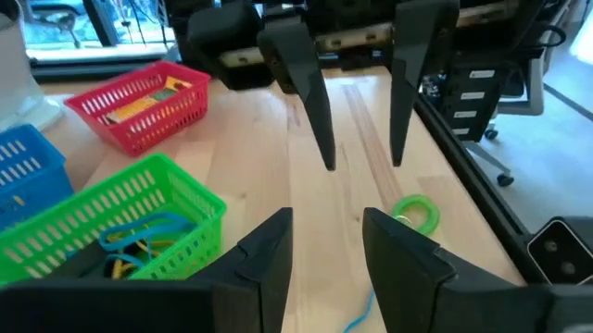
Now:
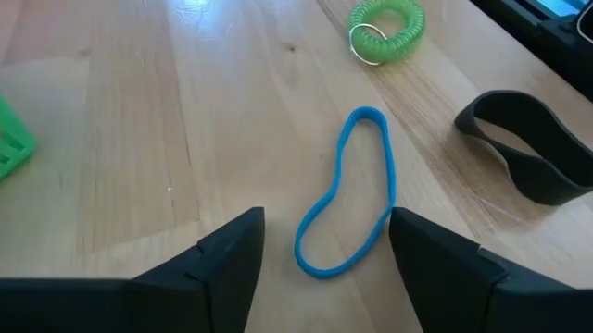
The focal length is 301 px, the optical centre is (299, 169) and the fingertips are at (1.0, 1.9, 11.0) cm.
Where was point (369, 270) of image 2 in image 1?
out of view
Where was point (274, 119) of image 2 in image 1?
[340, 265]
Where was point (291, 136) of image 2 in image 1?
[348, 277]
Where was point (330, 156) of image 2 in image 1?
[368, 293]
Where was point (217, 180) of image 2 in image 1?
[306, 292]
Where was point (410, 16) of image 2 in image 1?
[431, 211]
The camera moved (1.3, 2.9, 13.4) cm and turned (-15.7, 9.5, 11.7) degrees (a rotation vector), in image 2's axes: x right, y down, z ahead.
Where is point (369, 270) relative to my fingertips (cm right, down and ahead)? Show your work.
In image 1: out of view, so can't triangulate
Depth by eye ≈ 10.7 cm
Right of the camera = (x - centre x) · depth / focal length = (369 - 299) · 10.7 / 301 = 2.5 cm
Down from the camera = (y - centre y) · depth / focal length = (270 - 169) · 10.7 / 301 = 3.6 cm
From the fingertips = (right, down, depth) - fingertips = (2.5, 3.6, 10.7) - (1.0, 1.9, 11.0) = (1.5, 1.7, -0.3) cm
Between the fingers? maybe
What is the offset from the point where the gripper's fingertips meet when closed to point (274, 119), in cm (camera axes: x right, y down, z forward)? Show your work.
In image 1: (340, 265)
Lens distortion: small
With the camera's turn undone = (340, 265) rotated by (15.7, -9.5, -11.7) degrees = (299, 175)
Disparity in y = 175 - 119 = 56 px
Pixels from centre = 175 - 169 = 6 px
Depth = (focal length · move down - pixels from centre · move ahead) / disparity = (301 · 2.9 - 6 · 13.4) / 56 = (872.9 - 80.4) / 56 = 792.5 / 56 = 14.2 cm
Right of the camera = (x - centre x) · depth / focal length = (274 - 299) · 14.2 / 301 = -1.2 cm
Down from the camera = (y - centre y) · depth / focal length = (119 - 169) · 14.2 / 301 = -2.4 cm
From the fingertips = (right, down, depth) - fingertips = (-1.2, -2.4, 14.2) - (1.0, 1.9, 11.0) = (-2.2, -4.3, 3.2) cm
Between the fingers? no
